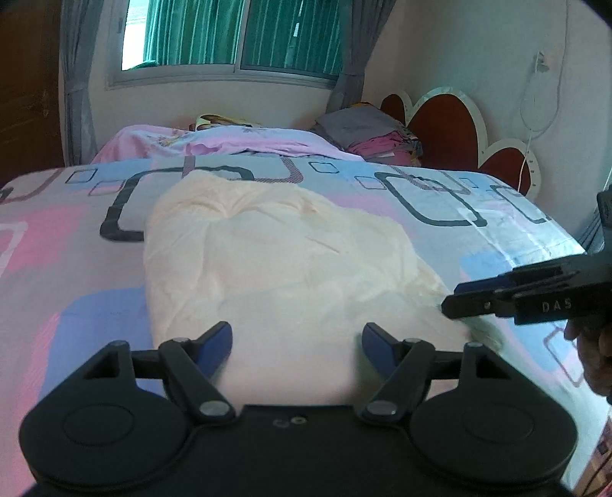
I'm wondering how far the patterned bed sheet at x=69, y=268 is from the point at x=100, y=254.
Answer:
44 mm
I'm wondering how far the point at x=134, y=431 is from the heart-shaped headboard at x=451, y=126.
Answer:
1800 mm
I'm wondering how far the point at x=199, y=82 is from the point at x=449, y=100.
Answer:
1506 mm
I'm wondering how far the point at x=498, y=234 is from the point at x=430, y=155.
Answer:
1233 mm
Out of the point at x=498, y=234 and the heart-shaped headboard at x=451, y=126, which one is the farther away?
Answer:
The heart-shaped headboard at x=451, y=126 sits farther back.
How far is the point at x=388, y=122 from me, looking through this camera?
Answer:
Roughly 1514 mm from the viewpoint.
